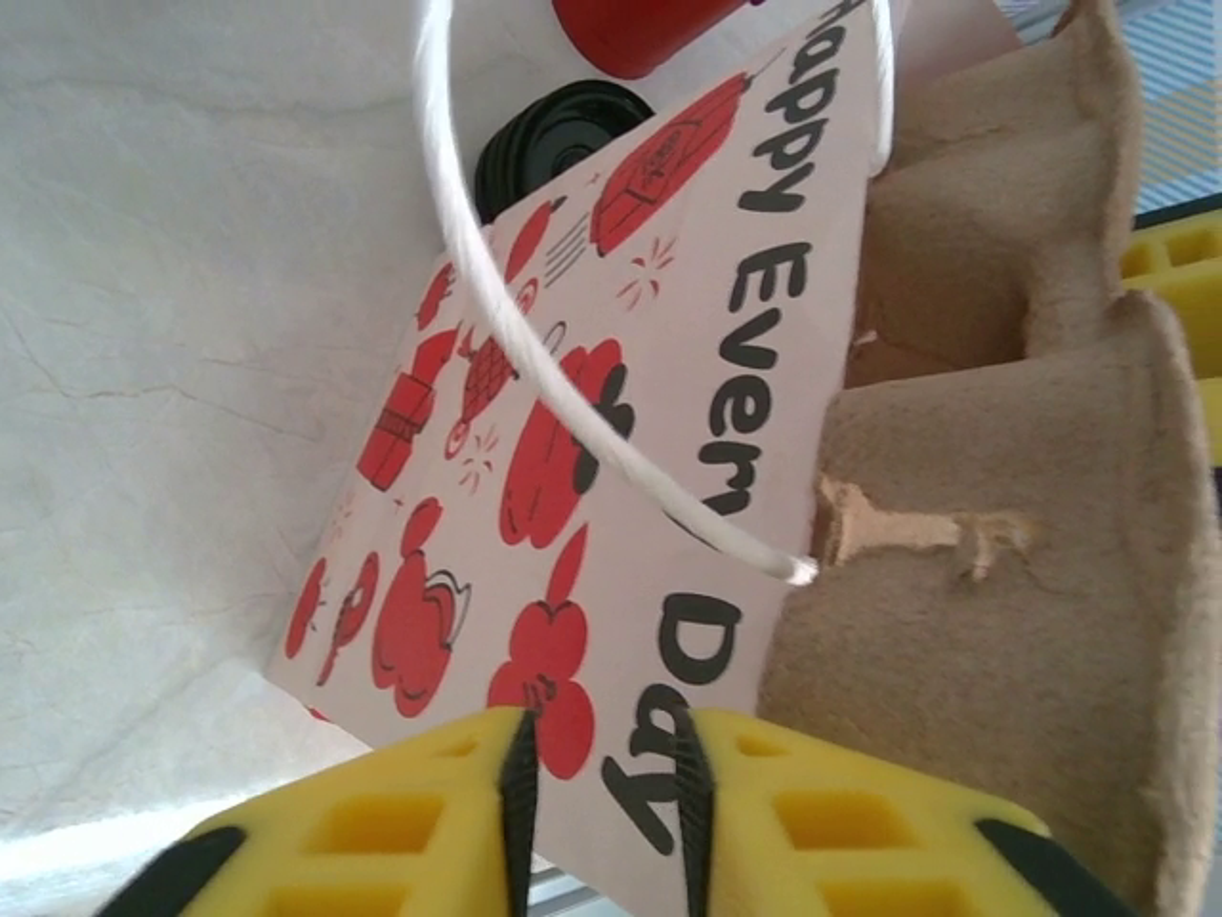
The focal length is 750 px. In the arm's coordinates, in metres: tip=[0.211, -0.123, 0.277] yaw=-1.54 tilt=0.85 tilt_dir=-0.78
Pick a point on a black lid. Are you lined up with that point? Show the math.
Black lid: pixel (583, 115)
Spot straight below the gripper: (179, 599)
Error right in the image ≈ 0.152 m
Error up in the image ≈ 0.226 m
Image right, in the arm's axes = (cos(yaw), sin(yaw)) = (cos(-1.54), sin(-1.54)) = (0.031, -1.000)
Image up, in the arm's axes = (-sin(yaw), cos(yaw)) = (1.000, 0.031)
Move = error right × image right + error up × image up = 0.152 × (0.031, -1.000) + 0.226 × (1.000, 0.031) = (0.231, -0.145) m
Goal = tip + move = (0.211, -0.123) + (0.231, -0.145) = (0.442, -0.268) m
Length of the move = √(0.231² + (-0.145)²) = 0.273 m
Lined up (within 0.02 m)? 0.273 ≥ 0.02, so no
